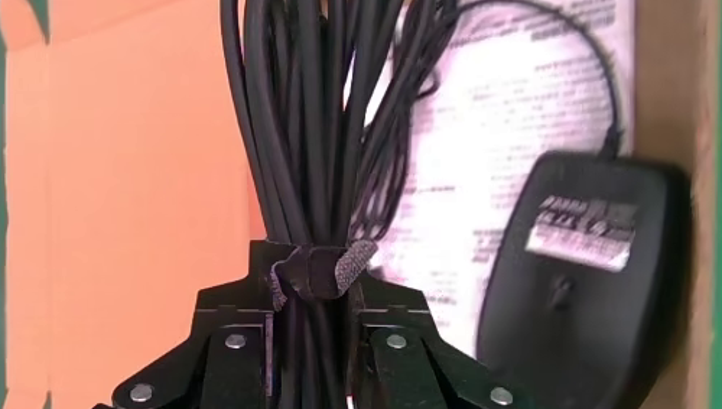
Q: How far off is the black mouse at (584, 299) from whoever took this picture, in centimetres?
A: 20.9 cm
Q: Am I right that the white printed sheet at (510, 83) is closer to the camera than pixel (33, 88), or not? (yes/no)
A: yes
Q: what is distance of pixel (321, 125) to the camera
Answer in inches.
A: 5.8 in
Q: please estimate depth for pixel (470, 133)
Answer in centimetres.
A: 26.7 cm
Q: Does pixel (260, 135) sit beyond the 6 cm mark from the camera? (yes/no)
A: yes
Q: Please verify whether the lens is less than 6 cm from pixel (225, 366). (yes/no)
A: no
